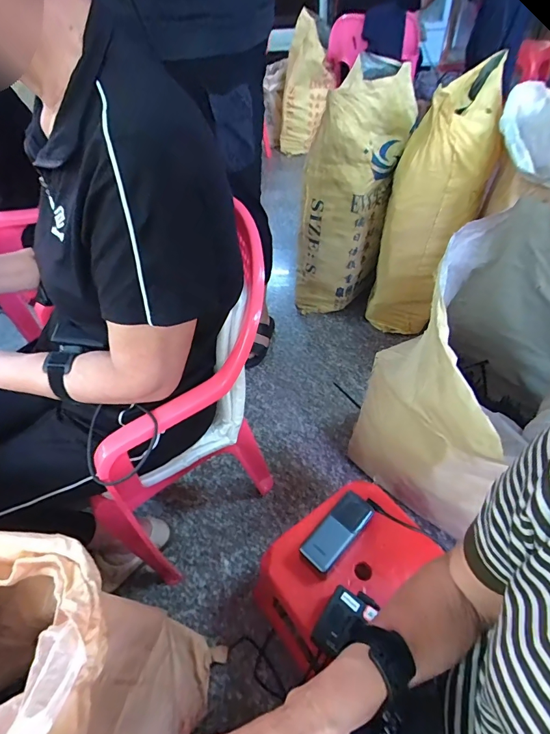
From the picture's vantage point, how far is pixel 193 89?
69.6cm

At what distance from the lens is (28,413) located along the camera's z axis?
609mm

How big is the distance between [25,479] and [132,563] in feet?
1.205

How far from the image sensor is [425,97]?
208.3 cm

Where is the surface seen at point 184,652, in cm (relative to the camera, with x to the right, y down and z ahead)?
(-17.2, 54.3, 73.0)

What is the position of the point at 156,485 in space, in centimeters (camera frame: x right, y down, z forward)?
(-20.5, 20.5, 66.3)

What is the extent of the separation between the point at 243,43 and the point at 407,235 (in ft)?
1.976

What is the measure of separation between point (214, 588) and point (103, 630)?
546mm

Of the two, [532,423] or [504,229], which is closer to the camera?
[532,423]

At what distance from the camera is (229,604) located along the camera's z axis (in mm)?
806

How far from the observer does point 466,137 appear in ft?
2.939

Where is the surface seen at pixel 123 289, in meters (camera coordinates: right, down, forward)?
(-0.165, -0.084, 0.416)

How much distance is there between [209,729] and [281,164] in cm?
252.5

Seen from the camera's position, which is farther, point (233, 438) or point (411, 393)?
point (233, 438)

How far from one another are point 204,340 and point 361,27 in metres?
1.848

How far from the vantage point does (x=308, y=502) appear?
932mm

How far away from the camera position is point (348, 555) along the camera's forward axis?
1.977 ft

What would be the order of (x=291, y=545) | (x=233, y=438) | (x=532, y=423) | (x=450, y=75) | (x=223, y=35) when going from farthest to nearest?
(x=450, y=75) → (x=223, y=35) → (x=233, y=438) → (x=291, y=545) → (x=532, y=423)

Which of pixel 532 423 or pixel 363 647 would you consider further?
pixel 532 423

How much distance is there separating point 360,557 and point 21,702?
0.455 metres

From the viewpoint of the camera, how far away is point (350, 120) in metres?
0.943

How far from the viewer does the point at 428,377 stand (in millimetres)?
538

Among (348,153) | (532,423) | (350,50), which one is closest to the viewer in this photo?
(532,423)
